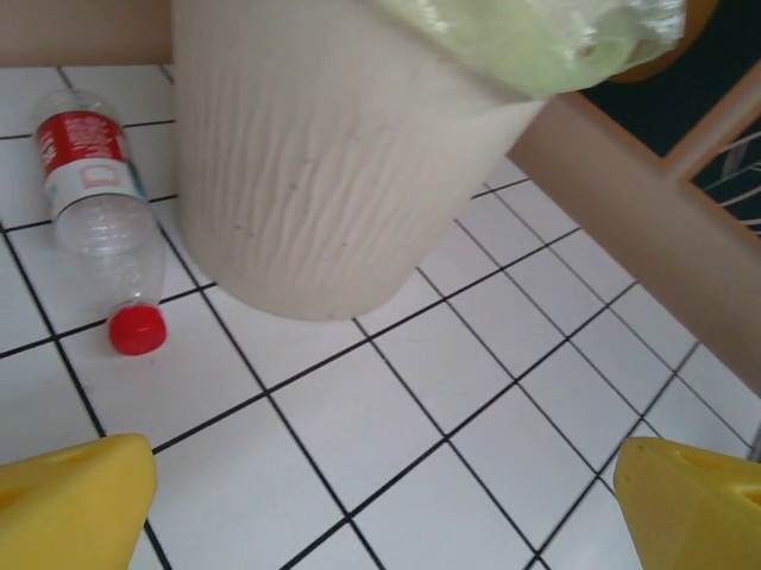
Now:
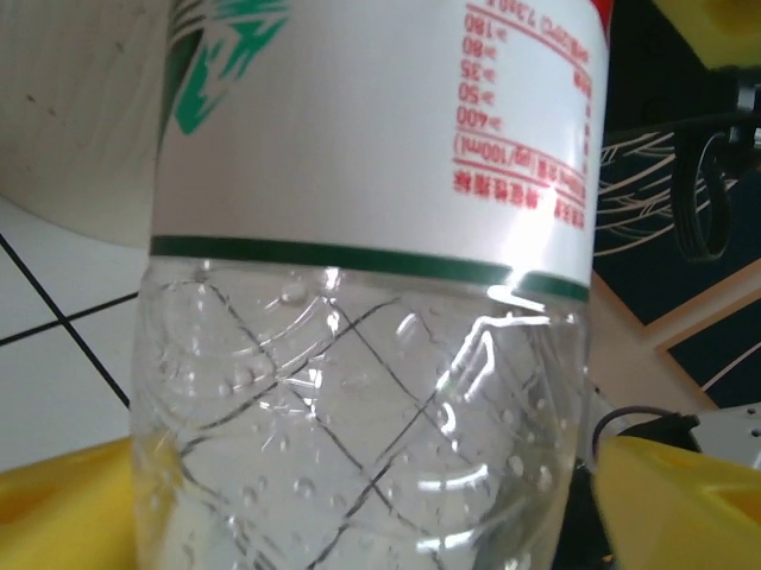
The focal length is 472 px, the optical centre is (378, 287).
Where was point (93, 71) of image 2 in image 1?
[277, 205]
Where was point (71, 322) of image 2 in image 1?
[271, 394]
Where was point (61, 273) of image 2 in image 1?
[263, 352]
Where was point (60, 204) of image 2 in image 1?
[261, 296]
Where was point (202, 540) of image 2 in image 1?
out of view
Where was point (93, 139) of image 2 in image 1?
[280, 250]
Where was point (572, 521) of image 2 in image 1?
out of view
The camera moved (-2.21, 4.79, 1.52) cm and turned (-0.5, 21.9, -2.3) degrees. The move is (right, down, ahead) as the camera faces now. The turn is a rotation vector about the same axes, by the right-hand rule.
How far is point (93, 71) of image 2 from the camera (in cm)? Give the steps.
In image 1: (277, 205)
Lens distortion: small
Corrected for the turn = (277, 205) rotated by (0.5, -21.9, 2.3) degrees = (64, 177)
Parallax in y = 177 − 71 = 106 px
Pixels from centre = 177 − 287 = -110 px
Depth = (focal length × move down − pixels from centre × move ahead) / parallax = (472 × 4.79 − (-110) × 1.52) / 106 = (2260.88 − (-167.2)) / 106 = 2428.08 / 106 = 22.9 cm
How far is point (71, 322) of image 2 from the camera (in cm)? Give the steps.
In image 1: (271, 394)
Lens distortion: small
Corrected for the turn = (271, 394) rotated by (0.5, -21.9, 2.3) degrees = (47, 400)
Parallax in y = 400 − 322 = 78 px
Pixels from centre = 400 − 287 = 113 px
Depth = (focal length × move down − pixels from centre × move ahead) / parallax = (472 × 4.79 − 113 × 1.52) / 78 = (2260.88 − 171.76) / 78 = 2089.12 / 78 = 26.8 cm
